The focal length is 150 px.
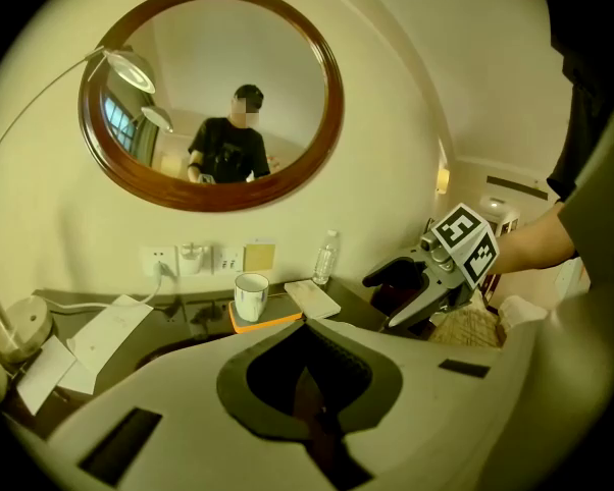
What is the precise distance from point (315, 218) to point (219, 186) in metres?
0.350

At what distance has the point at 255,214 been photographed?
0.437 meters

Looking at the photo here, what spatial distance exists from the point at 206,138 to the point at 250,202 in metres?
0.201

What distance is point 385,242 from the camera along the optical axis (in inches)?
40.61

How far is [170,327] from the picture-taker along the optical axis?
0.830 feet

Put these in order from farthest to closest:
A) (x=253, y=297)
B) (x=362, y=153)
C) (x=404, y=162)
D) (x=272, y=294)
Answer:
(x=404, y=162), (x=362, y=153), (x=272, y=294), (x=253, y=297)

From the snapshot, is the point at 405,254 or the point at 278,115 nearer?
the point at 405,254

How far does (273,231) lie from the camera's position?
492mm

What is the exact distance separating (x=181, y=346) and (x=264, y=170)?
47.1cm

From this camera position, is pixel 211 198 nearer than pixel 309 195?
Yes

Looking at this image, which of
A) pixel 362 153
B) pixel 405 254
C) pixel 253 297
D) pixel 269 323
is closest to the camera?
pixel 405 254

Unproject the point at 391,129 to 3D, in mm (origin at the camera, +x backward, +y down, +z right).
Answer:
(-689, -655, 484)

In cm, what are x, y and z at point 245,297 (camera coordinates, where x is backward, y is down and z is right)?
(-30.2, 11.1, -12.9)

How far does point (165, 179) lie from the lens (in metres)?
0.254

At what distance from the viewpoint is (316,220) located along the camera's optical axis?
1.913ft

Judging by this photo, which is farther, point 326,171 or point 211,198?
point 326,171

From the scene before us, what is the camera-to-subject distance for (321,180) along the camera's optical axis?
21.07 inches

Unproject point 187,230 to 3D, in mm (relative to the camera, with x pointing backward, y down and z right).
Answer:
(-337, -37, -310)

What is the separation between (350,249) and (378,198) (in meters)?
0.336

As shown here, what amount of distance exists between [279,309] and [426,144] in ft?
5.866

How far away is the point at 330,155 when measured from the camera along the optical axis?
52.1 cm

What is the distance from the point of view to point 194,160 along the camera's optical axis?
287 mm

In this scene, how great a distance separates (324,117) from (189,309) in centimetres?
72.4
